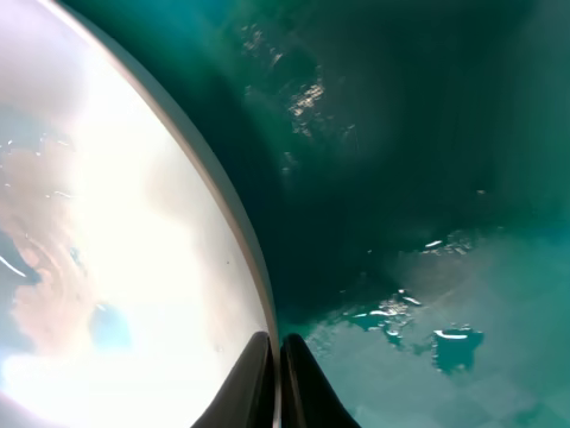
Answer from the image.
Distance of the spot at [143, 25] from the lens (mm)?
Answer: 84 millimetres
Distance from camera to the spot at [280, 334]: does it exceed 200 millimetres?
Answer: No
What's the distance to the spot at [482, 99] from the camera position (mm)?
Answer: 74 millimetres
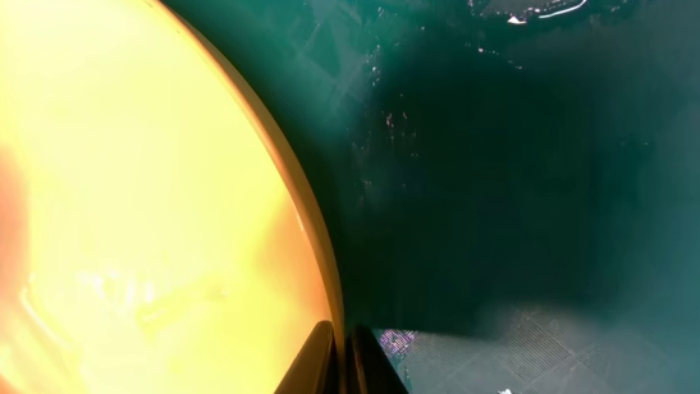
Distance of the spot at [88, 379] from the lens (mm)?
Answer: 148 millimetres
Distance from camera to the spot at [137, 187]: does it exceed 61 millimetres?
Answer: Yes
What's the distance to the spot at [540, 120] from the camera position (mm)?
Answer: 80 millimetres
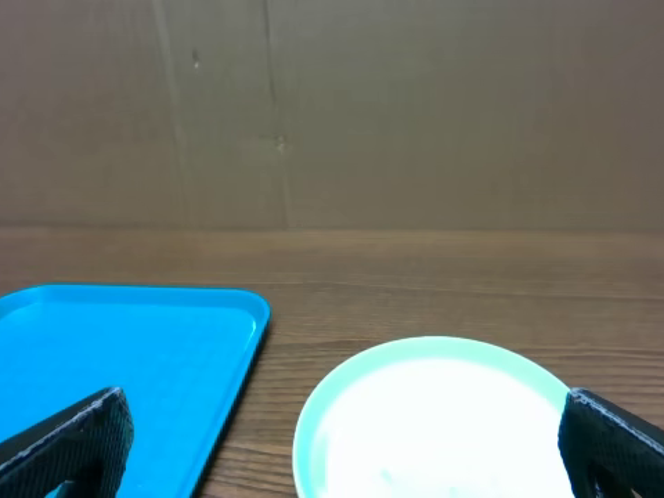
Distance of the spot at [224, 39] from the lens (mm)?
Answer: 562 millimetres
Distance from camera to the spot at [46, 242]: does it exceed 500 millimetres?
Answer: Yes
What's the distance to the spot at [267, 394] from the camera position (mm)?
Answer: 355 millimetres
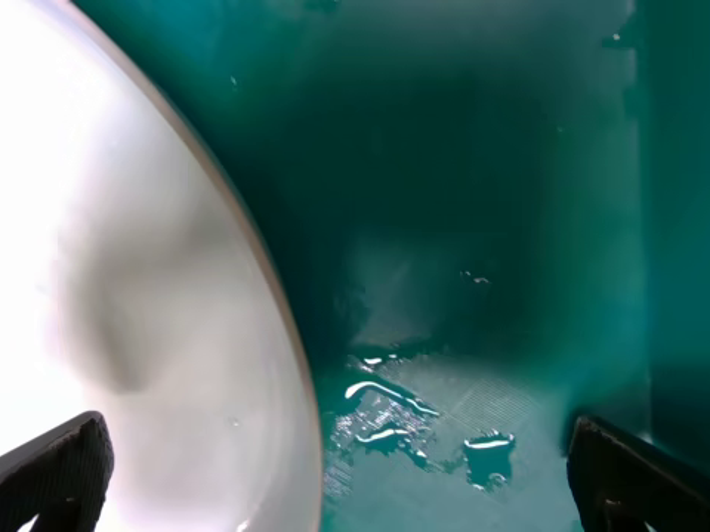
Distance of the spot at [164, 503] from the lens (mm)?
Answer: 117 millimetres
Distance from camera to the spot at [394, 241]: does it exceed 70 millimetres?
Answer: Yes
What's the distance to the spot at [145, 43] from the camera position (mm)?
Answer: 82 millimetres
